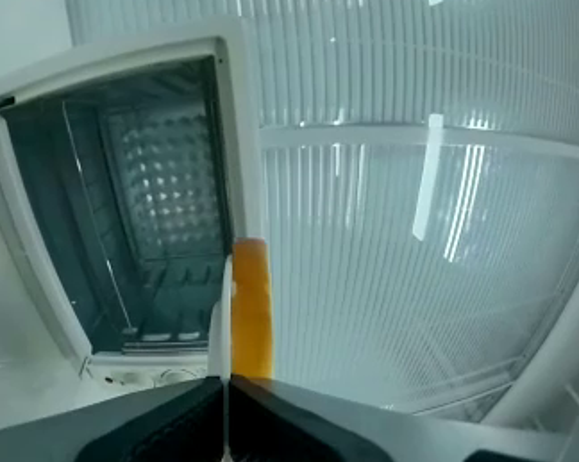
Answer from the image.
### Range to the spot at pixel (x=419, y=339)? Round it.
31 in

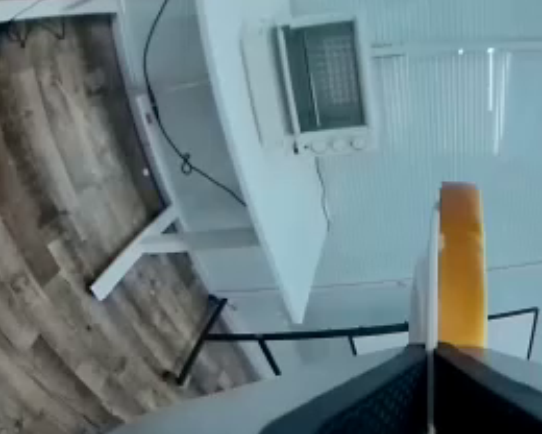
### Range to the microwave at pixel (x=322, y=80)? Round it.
43 in

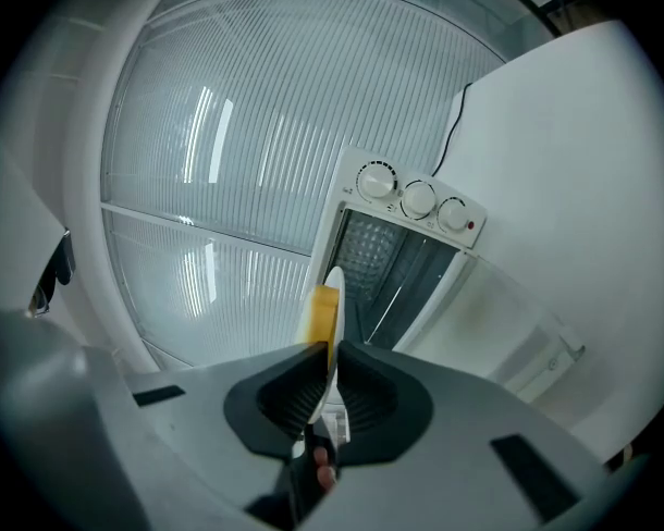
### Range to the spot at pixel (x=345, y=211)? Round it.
9 in

